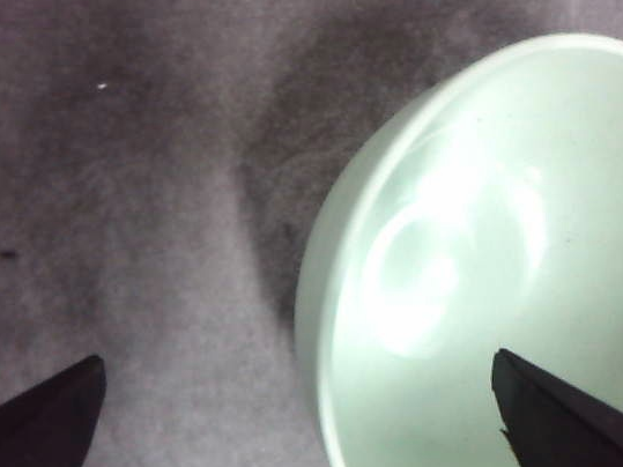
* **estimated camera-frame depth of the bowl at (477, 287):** 7 in
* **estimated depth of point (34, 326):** 5 in
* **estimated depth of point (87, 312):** 5 in
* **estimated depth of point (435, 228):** 7 in
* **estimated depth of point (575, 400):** 4 in
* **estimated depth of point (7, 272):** 5 in
